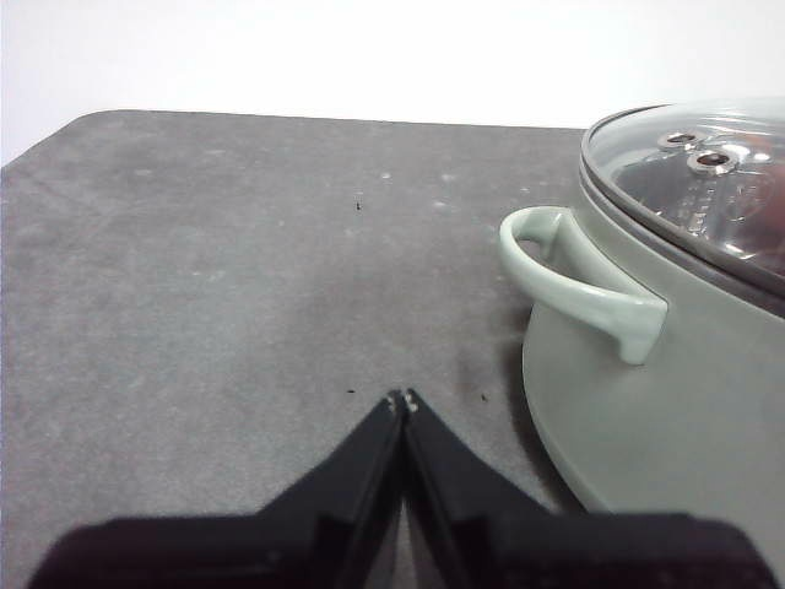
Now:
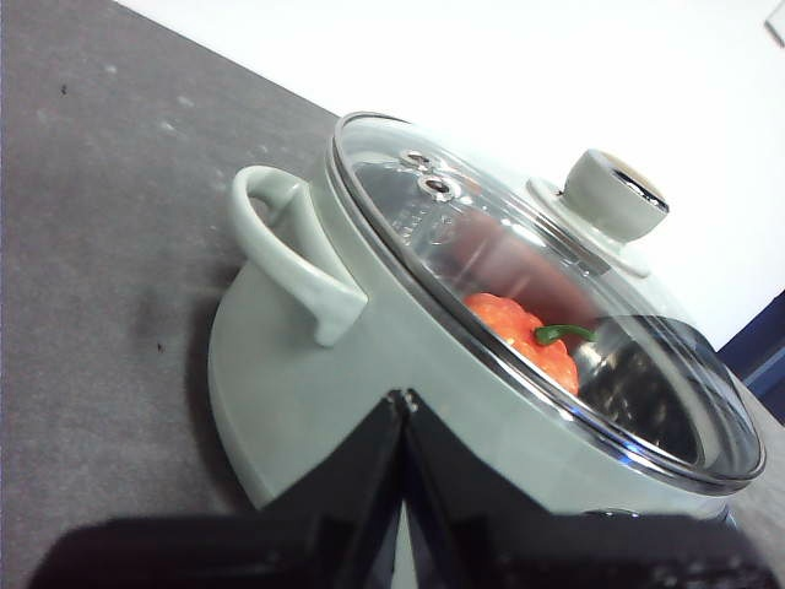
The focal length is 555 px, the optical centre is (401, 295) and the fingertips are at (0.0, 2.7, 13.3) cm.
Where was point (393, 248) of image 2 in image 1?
[678, 243]
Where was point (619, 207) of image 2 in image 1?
out of view
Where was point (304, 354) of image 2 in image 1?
[618, 375]
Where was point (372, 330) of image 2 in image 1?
[685, 337]
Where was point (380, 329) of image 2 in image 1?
[695, 333]
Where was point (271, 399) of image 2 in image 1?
[598, 428]
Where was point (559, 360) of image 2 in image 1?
out of view
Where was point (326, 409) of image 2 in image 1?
[660, 429]
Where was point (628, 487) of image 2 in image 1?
out of view
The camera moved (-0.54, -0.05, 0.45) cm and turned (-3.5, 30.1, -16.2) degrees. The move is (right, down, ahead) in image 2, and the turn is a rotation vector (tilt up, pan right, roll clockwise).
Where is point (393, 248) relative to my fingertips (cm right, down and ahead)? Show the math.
Match in image 1: (678, 243)
Lens distortion: small, but the shift is too small to rely on once the turn is undone
Depth ≈ 18.1 cm
Right of the camera = (x - centre x) · depth / focal length = (393 - 401) · 18.1 / 555 = -0.3 cm
Down from the camera = (y - centre y) · depth / focal length = (248 - 295) · 18.1 / 555 = -1.5 cm
Offset = (right, down, depth) - fingertips = (-0.3, -1.5, 18.1) - (0.0, 2.7, 13.3) = (-0.3, -4.2, 4.8) cm
Is that point where the fingertips would close? no
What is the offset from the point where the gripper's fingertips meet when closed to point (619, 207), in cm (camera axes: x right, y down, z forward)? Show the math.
Match in image 1: out of view, so can't triangulate
Depth ≈ 23.5 cm
Right of the camera = (x - centre x) · depth / focal length = (619 - 401) · 23.5 / 555 = 9.2 cm
Down from the camera = (y - centre y) · depth / focal length = (207 - 295) · 23.5 / 555 = -3.7 cm
Offset = (right, down, depth) - fingertips = (9.2, -3.7, 23.5) - (0.0, 2.7, 13.3) = (9.2, -6.4, 10.2) cm
Is that point where the fingertips would close? no
